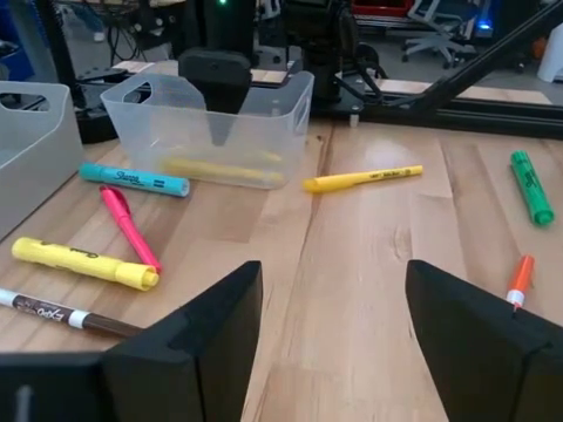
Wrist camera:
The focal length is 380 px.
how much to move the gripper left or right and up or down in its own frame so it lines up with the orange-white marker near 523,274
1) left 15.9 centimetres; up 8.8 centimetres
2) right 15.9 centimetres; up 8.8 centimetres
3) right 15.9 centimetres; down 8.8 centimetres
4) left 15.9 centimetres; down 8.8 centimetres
3) right 15.9 centimetres; down 8.8 centimetres
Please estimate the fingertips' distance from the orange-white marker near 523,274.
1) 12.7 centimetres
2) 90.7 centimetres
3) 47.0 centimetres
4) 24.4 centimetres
4) 24.4 centimetres
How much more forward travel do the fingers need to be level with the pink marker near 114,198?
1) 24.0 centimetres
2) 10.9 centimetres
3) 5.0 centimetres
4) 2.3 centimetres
1) 24.0 centimetres
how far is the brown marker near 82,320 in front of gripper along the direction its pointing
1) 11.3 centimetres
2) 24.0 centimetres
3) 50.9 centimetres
1) 11.3 centimetres
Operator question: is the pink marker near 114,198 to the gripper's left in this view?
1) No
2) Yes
2) Yes
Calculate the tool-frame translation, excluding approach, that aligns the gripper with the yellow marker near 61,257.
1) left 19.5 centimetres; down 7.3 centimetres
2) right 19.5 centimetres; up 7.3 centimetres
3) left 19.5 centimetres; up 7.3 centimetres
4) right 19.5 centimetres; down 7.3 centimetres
1) left 19.5 centimetres; down 7.3 centimetres
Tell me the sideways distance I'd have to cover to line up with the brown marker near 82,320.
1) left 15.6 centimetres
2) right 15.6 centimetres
1) left 15.6 centimetres
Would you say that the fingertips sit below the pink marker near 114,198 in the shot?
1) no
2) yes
2) yes
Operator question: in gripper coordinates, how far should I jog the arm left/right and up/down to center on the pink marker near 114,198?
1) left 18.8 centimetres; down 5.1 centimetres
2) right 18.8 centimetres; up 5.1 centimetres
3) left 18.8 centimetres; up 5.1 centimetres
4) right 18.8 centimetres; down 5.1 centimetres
1) left 18.8 centimetres; down 5.1 centimetres
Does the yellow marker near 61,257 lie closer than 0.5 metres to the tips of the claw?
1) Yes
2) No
1) Yes
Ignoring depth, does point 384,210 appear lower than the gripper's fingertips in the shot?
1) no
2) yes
1) no
